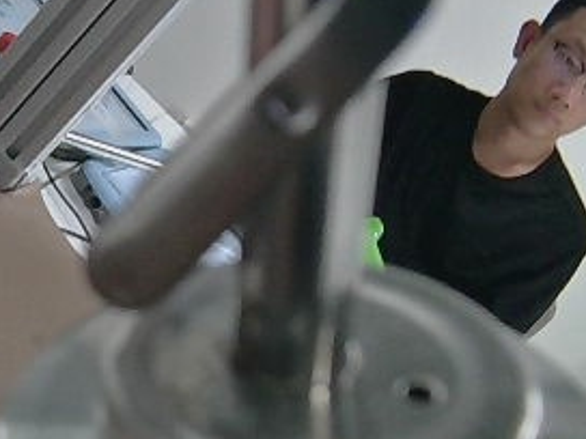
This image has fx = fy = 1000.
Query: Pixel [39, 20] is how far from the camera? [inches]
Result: 23.9 inches
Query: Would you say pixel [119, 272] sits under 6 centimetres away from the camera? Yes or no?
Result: No
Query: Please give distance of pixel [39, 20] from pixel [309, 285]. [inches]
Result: 20.6 inches
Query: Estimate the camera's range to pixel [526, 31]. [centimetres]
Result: 168.3 centimetres
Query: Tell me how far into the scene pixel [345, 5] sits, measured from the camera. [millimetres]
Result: 114 millimetres
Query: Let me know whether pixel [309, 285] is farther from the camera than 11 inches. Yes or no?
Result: No
